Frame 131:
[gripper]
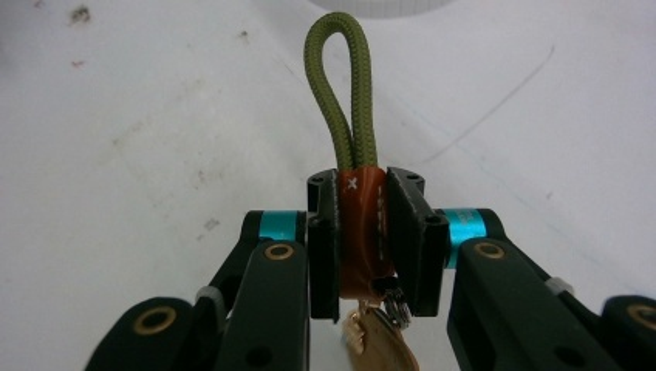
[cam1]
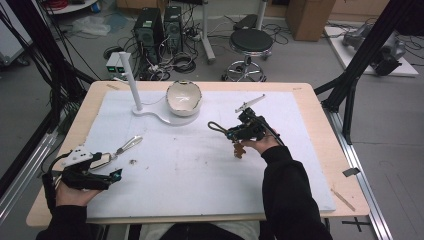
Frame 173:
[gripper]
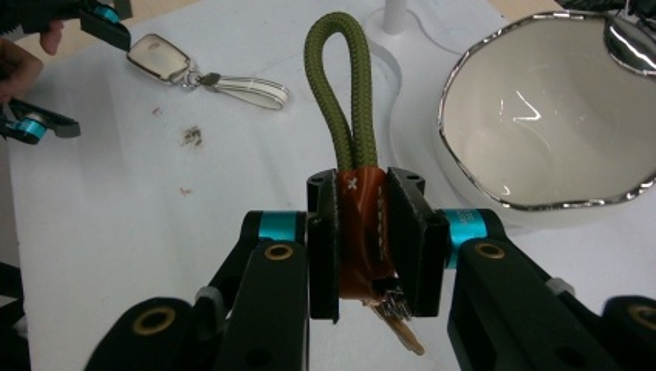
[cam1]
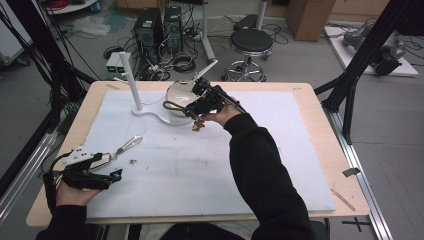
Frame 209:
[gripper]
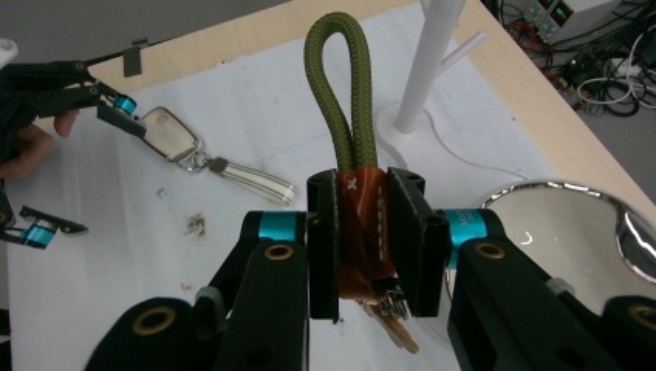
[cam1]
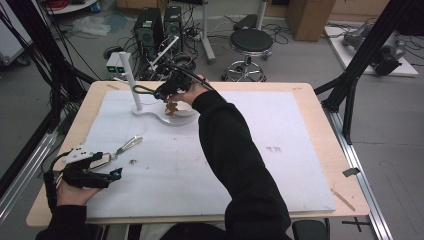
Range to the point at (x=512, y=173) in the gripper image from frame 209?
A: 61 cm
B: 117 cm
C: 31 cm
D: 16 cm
C
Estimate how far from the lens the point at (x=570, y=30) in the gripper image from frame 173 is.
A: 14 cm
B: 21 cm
B
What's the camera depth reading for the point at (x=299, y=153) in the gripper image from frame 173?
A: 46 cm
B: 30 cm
B
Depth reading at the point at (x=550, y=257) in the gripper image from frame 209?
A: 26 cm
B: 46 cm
A
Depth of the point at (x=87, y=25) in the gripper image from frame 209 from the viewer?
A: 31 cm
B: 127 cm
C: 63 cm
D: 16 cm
B
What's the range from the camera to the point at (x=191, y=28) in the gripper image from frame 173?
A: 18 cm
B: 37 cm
B
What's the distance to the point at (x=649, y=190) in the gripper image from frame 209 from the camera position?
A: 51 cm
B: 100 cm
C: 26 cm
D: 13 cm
B
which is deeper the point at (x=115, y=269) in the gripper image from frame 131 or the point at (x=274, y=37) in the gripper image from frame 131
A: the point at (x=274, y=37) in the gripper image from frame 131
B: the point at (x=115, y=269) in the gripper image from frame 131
A
